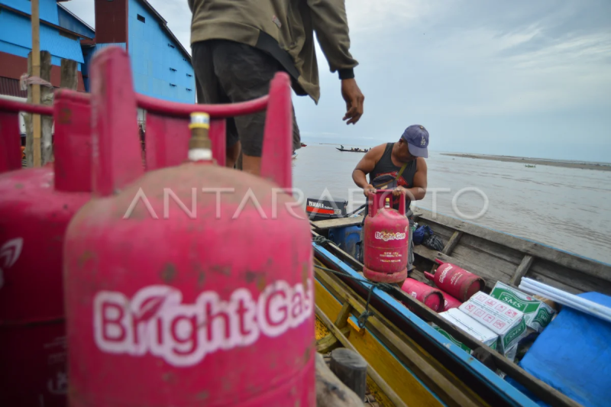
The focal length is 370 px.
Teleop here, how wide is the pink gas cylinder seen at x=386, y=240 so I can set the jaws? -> 0.27 m
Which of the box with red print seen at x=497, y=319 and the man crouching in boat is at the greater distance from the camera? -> the man crouching in boat
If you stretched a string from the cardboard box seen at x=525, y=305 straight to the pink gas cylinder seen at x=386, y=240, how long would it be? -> 0.81 m
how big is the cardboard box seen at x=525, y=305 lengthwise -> 0.35 m
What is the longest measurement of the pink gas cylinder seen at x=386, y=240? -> 0.56 m
